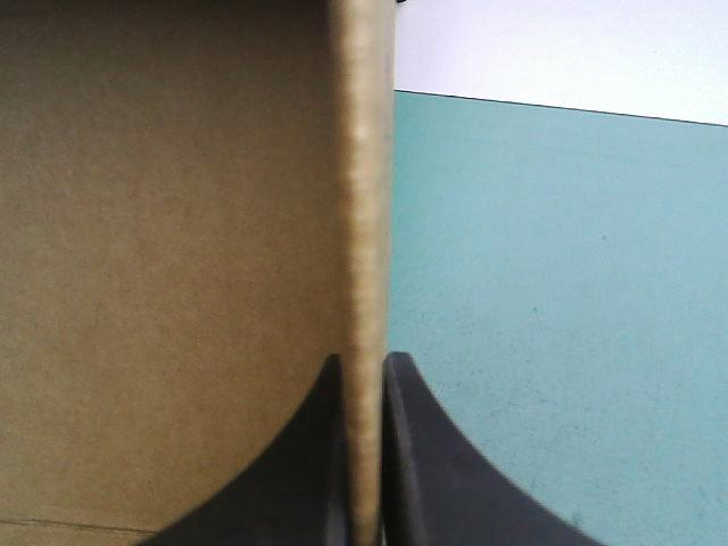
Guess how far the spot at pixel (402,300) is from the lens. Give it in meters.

0.447m

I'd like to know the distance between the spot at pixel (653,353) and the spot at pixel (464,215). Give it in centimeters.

17.7cm

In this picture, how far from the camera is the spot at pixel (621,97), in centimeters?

53.8cm

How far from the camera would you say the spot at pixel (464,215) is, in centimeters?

48.4cm

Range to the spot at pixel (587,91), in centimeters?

54.5cm

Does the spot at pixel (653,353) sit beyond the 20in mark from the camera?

No

